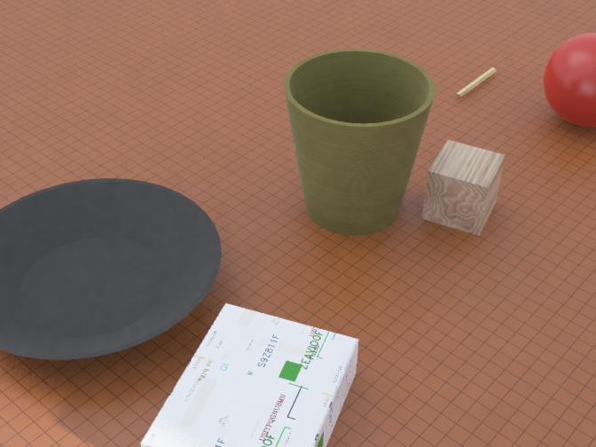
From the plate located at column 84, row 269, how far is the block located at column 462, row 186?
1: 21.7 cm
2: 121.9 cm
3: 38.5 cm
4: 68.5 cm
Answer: 1
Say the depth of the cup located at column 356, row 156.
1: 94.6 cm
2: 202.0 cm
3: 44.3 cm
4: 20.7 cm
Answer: 3
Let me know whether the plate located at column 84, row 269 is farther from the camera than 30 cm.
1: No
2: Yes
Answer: 2
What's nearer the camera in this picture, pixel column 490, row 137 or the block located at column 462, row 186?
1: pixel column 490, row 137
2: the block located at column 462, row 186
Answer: 2
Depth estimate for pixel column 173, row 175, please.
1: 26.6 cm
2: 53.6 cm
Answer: 2
